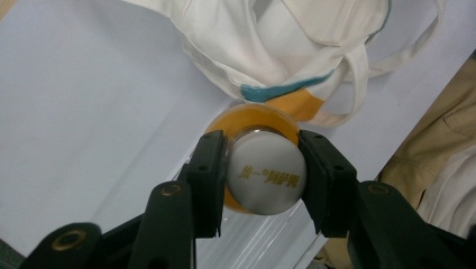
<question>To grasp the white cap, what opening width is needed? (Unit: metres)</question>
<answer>0.029</answer>
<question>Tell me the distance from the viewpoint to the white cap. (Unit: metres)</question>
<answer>0.088</answer>
